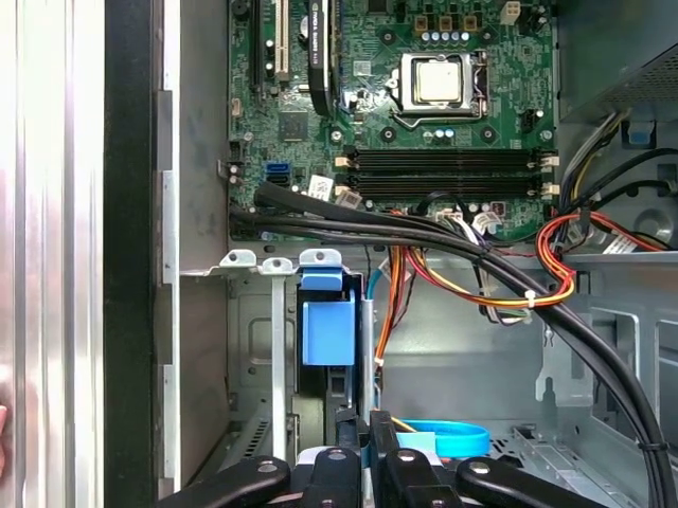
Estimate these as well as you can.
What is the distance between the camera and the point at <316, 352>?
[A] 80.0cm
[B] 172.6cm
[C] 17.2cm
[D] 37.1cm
[C] 17.2cm
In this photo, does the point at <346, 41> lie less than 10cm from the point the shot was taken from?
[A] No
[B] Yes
[A] No
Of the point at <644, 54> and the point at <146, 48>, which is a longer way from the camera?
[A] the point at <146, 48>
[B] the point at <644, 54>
[B] the point at <644, 54>
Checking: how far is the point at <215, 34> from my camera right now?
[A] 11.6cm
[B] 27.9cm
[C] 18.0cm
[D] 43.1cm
[B] 27.9cm
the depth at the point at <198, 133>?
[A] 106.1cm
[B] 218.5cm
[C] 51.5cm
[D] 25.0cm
[D] 25.0cm
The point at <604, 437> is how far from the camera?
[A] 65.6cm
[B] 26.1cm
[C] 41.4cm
[B] 26.1cm
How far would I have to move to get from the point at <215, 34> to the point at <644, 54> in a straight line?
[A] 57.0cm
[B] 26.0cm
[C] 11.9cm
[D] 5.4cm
[B] 26.0cm
